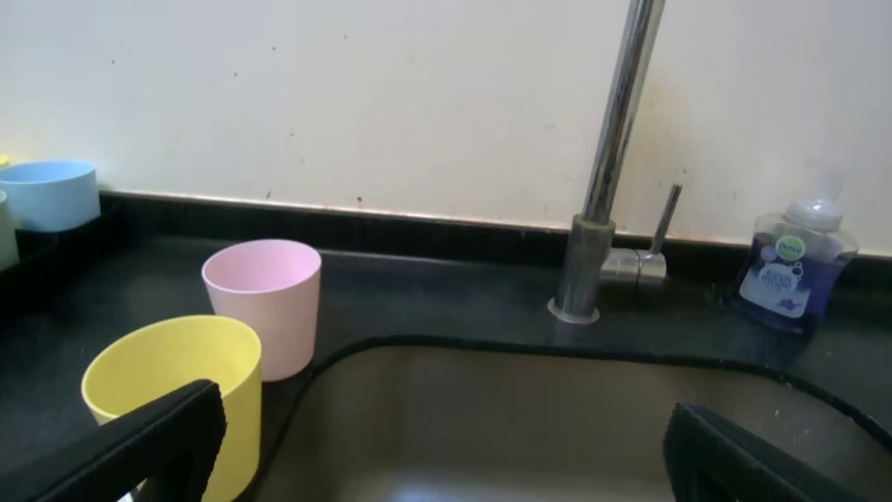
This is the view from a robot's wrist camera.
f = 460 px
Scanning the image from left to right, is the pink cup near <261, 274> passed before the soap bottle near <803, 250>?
Yes.
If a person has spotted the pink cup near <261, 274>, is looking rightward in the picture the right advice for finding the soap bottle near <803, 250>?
Yes.
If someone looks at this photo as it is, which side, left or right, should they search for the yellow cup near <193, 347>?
Left.
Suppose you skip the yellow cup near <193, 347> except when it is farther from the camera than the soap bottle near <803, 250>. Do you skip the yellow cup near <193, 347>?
Yes.
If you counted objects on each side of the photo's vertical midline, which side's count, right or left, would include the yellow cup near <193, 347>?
Left.
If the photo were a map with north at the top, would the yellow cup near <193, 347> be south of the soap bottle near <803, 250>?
Yes.
